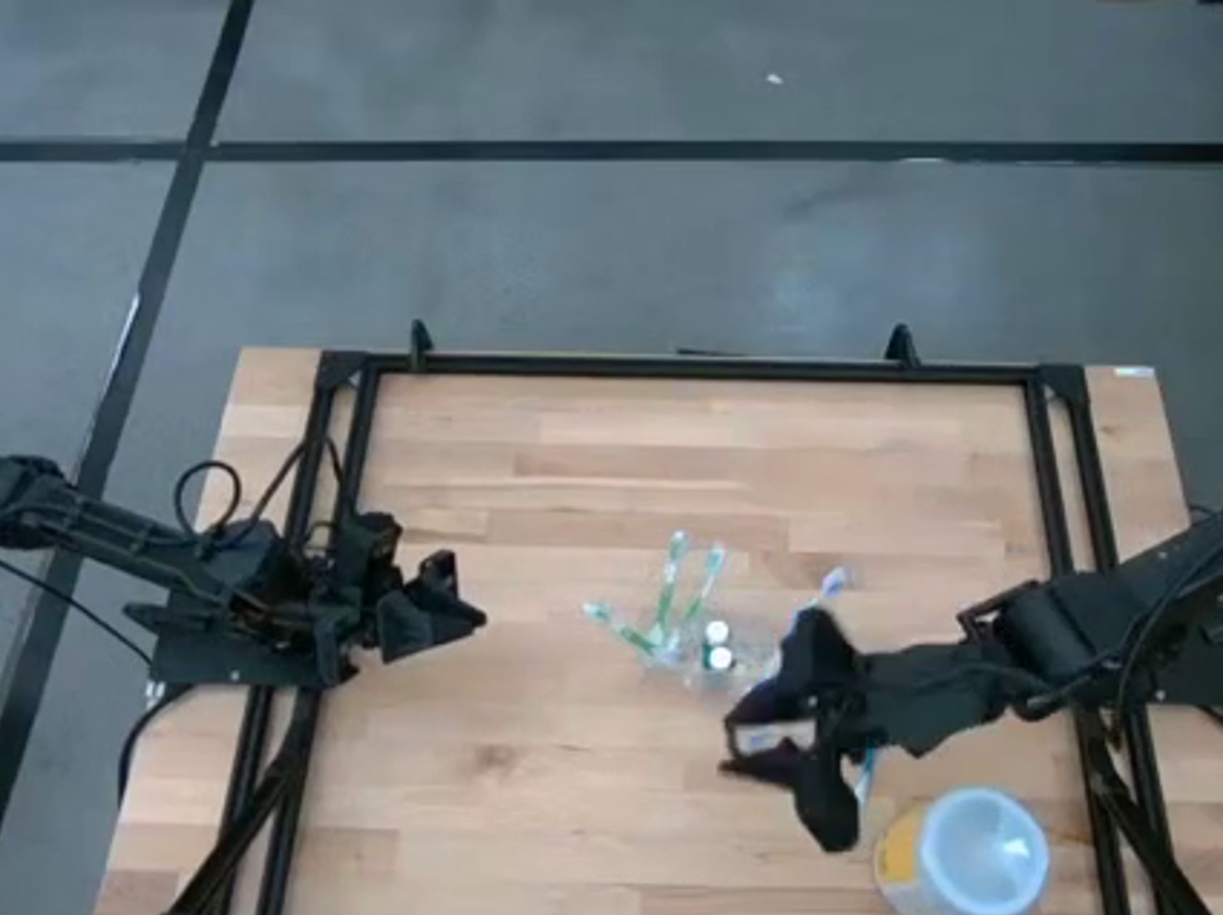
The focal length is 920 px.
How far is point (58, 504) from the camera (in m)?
0.817
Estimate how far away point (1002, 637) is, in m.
0.617
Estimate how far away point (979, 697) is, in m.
0.560
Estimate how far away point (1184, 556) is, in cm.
61.4
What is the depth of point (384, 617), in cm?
76.6
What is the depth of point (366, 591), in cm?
78.9
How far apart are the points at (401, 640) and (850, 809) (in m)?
0.401
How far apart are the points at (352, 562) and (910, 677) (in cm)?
47.8
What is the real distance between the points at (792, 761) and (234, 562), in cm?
47.5
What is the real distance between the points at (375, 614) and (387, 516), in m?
0.097
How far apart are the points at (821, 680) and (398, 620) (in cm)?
37.7
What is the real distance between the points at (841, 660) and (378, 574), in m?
0.420
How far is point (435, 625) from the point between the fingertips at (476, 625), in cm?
3.4
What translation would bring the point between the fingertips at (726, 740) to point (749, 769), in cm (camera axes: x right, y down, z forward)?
1.6, 1.4, -3.3
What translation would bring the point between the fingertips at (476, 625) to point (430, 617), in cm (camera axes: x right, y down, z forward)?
-3.7, -0.9, -1.1
